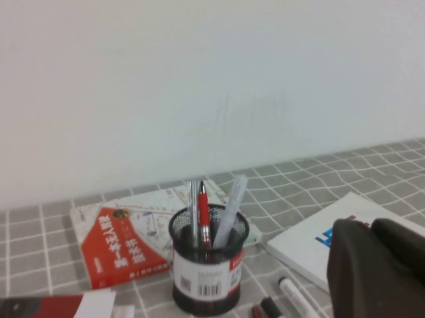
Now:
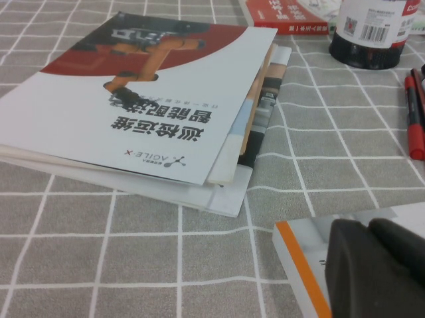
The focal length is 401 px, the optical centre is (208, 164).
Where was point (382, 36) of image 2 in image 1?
[216, 290]
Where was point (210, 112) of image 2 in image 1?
out of view
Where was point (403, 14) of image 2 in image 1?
[230, 270]
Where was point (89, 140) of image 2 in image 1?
out of view
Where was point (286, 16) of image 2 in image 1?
[125, 261]
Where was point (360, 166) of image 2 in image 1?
out of view
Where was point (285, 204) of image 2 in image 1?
out of view
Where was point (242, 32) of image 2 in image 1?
[78, 305]
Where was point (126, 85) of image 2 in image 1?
out of view
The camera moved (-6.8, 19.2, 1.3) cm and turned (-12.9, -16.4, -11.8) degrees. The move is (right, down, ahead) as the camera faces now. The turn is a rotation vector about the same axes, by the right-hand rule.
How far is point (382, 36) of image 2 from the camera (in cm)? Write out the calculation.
Same point in image 1: (216, 290)
Lens distortion: small
Corrected for the turn = (216, 290) rotated by (12.9, 16.4, 11.8) degrees = (314, 210)
Disparity in y = 210 - 36 = 174 px
Pixels from centre = 210 - 164 = 46 px
Depth = (focal length * move down - pixels from centre * move ahead) / disparity = (401 * 19.2 - 46 * 1.3) / 174 = (7699.2 - 59.8) / 174 = 7639.4 / 174 = 43.9 cm
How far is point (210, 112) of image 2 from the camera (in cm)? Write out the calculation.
Same point in image 1: out of view, so can't triangulate
Depth by eye ~ 35.6 cm
